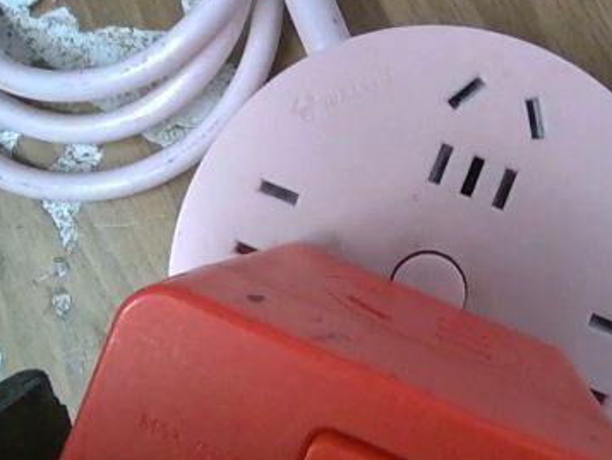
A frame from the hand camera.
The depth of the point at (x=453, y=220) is 12.3 cm.
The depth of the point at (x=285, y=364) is 6.7 cm.
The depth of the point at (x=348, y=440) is 6.6 cm.
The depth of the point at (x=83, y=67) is 16.9 cm.
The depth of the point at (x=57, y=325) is 17.1 cm.
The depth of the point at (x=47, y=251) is 17.1 cm.
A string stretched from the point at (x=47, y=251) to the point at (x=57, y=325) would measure 1.8 cm.
